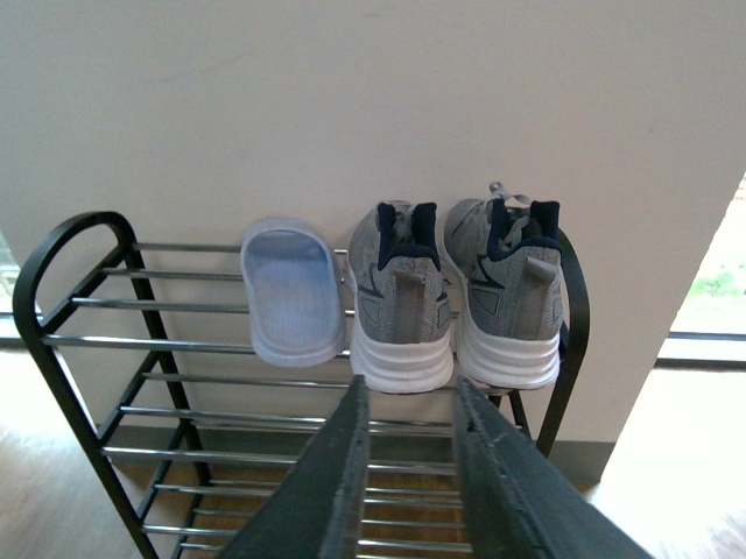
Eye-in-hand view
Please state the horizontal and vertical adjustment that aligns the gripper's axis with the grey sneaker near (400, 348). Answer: right by 10 mm and down by 128 mm
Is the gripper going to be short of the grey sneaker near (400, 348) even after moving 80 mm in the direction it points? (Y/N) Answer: Y
